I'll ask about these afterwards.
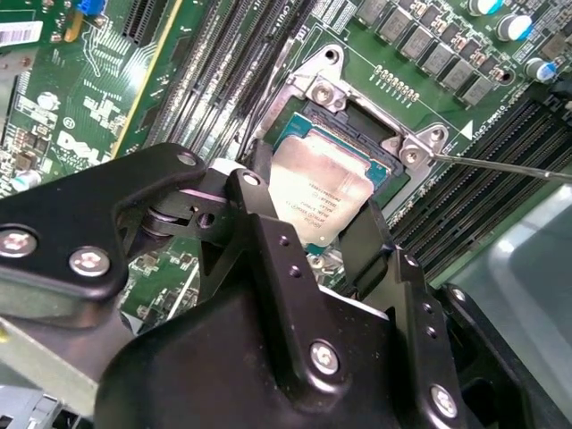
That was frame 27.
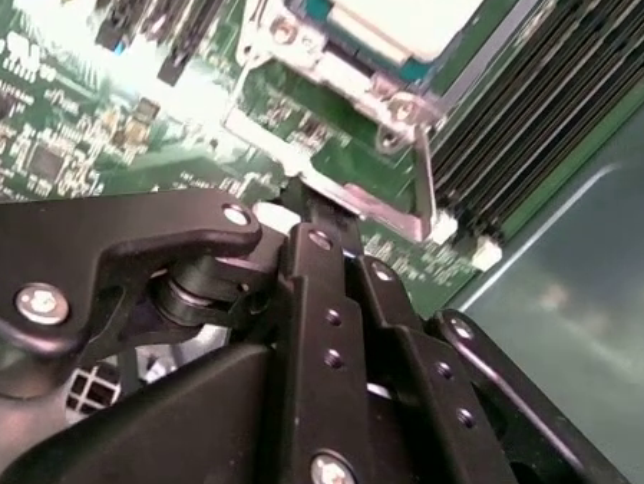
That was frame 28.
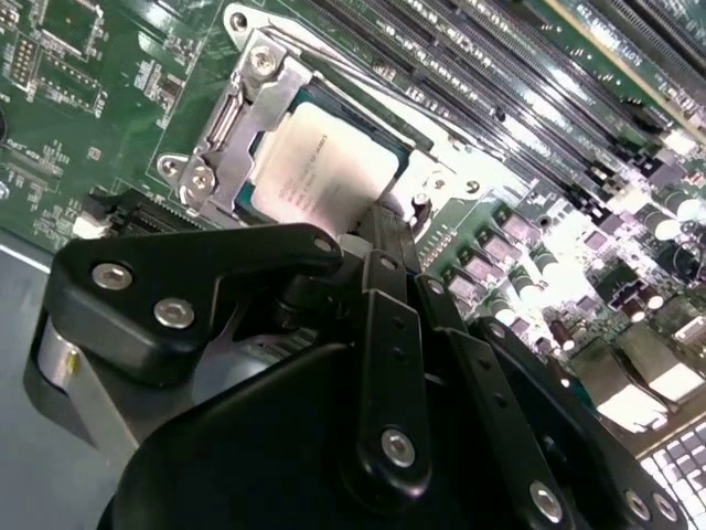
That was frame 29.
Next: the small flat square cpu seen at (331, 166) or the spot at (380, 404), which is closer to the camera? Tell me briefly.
It looks like the spot at (380, 404) is nearer.
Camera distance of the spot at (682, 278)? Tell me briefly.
Looks like 0.154 meters.
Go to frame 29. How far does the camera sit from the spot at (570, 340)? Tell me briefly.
Its depth is about 0.176 meters.
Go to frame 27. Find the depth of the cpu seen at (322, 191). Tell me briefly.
0.145 meters, roughly.
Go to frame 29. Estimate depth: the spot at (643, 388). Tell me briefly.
It's about 0.167 meters away.
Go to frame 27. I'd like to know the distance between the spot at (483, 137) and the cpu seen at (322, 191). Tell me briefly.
Somewhere around 0.074 meters.
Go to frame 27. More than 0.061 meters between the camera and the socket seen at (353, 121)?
yes
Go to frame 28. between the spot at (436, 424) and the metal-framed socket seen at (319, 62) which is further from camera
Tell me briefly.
The metal-framed socket seen at (319, 62) is farther.
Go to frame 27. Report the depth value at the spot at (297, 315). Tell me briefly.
About 0.067 meters from the camera.
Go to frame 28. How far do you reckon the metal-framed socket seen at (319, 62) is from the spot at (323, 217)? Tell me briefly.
That's roughly 0.065 meters.
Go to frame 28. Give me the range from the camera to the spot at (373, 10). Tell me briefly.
Looks like 0.171 meters.
